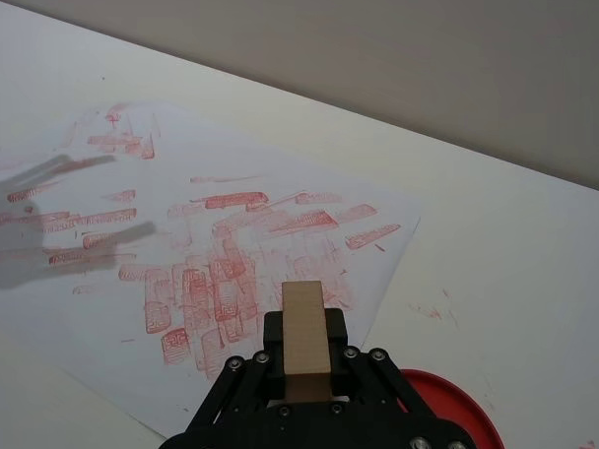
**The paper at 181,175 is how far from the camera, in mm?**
275 millimetres

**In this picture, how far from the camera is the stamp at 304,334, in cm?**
15.1 centimetres

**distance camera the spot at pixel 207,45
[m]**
0.413 metres

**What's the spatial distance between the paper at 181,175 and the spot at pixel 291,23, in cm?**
19.1 centimetres

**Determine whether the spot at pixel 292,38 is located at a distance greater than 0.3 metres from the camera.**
yes

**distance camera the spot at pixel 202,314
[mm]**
197 millimetres

